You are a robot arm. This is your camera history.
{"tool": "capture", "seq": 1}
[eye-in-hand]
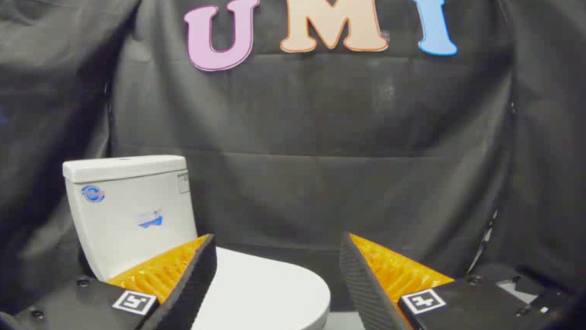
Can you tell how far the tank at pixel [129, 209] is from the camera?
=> 501 millimeters
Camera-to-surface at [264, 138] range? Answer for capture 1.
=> 823 millimeters
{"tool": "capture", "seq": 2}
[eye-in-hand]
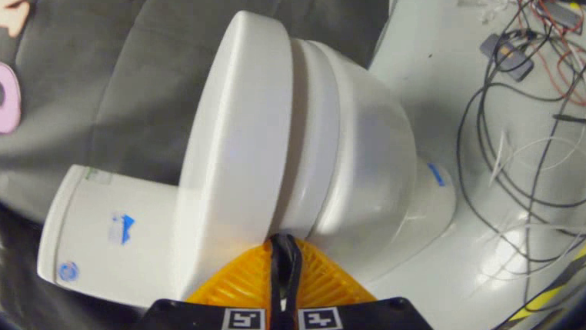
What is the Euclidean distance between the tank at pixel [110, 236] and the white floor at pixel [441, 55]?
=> 845 millimeters
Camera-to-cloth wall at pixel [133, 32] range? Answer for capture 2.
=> 482 millimeters
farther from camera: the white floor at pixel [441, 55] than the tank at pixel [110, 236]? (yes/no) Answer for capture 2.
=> Yes
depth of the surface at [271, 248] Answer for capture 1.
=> 884 millimeters
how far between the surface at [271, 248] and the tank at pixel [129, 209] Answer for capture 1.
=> 539 millimeters
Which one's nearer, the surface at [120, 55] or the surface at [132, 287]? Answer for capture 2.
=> The surface at [132, 287]
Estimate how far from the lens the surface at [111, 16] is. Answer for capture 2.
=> 425 millimeters
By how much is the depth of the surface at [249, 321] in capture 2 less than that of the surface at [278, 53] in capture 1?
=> 676 millimeters
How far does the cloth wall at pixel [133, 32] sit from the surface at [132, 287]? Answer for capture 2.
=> 688 millimeters
